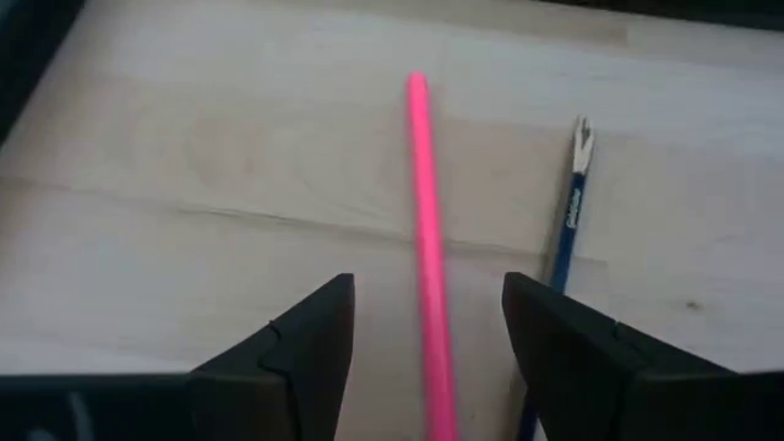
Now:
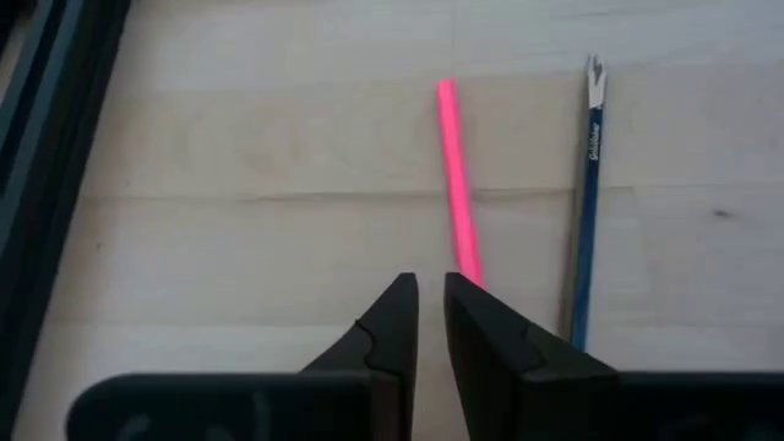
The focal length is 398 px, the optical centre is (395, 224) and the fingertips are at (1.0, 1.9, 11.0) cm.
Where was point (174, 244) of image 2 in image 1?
[91, 247]
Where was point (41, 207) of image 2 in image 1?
out of view
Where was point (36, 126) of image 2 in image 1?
out of view
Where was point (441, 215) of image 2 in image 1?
[402, 260]
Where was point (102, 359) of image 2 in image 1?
out of view
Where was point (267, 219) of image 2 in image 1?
[203, 236]
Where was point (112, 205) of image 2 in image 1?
[28, 189]
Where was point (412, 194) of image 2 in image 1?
[372, 231]
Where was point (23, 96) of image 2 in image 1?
out of view
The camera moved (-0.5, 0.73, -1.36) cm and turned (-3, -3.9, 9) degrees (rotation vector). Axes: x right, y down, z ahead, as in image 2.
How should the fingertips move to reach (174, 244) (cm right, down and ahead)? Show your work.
Match in image 1: (91, 247)
Lens distortion: small
Corrected for the turn = (91, 247) rotated by (3, 3.9, -9) degrees = (138, 268)
Parallax in x = 138 - 174 = -36 px
Pixels from centre = 138 - 395 = -257 px
Depth = (focal length * move right - pixels from centre * move ahead) / parallax = (398 * (-0.5) - (-257) * (-1.36)) / (-36) = (-199 - 349.52) / (-36) = -548.52 / (-36) = 15.2 cm
Right of the camera = (x - centre x) * depth / focal length = (174 - 395) * 15.2 / 398 = -8.4 cm
Down from the camera = (y - centre y) * depth / focal length = (244 - 224) * 15.2 / 398 = 0.8 cm
From the fingertips = (right, down, depth) - fingertips = (-8.4, 0.8, 15.2) - (1.0, 1.9, 11.0) = (-9.4, -1.1, 4.2) cm
Is that point where the fingertips would close? no
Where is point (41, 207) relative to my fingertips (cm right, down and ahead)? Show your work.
Match in image 1: out of view, so can't triangulate
Estimated depth ~ 14.4 cm
Right of the camera ~ -13.0 cm
Down from the camera ~ -0.6 cm
From the fingertips = (right, down, depth) - fingertips = (-13.0, -0.6, 14.4) - (1.0, 1.9, 11.0) = (-14.0, -2.5, 3.4) cm
Is that point where the fingertips would close? no
